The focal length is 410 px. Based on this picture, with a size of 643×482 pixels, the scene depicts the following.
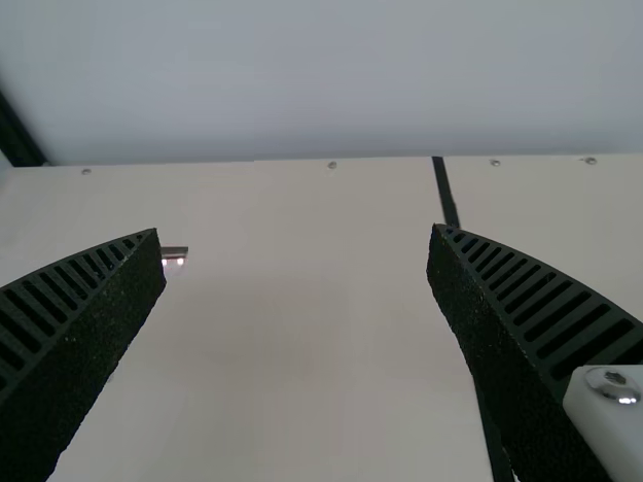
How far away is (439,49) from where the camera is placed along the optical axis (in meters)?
0.589

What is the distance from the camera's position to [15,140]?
2.347ft

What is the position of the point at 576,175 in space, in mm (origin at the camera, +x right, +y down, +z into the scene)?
(375, -96, 590)

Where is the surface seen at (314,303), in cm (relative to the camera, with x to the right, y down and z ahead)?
(-0.9, 7.4, 48.1)

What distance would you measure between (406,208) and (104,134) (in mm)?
560

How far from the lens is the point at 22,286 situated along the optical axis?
8.2 centimetres

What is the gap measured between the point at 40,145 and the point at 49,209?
19.7cm

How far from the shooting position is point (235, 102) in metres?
0.669

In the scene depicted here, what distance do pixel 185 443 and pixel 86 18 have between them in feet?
1.982

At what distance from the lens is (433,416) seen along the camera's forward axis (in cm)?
38.1

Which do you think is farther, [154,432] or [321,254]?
[321,254]

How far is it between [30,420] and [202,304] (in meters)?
0.438

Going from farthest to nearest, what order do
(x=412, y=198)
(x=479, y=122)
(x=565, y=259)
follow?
(x=479, y=122) → (x=412, y=198) → (x=565, y=259)

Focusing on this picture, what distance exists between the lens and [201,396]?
415 millimetres

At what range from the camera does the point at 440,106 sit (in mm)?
650

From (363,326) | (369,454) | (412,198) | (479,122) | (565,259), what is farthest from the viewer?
(479,122)

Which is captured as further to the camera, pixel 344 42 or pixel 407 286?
pixel 344 42

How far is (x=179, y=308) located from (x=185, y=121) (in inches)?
14.25

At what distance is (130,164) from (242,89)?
28.4 centimetres

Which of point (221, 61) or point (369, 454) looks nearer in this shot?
point (369, 454)

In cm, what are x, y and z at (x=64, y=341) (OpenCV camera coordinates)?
(-4.9, 1.9, 7.7)

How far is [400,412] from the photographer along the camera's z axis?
386 millimetres

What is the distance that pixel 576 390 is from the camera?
6.1 cm
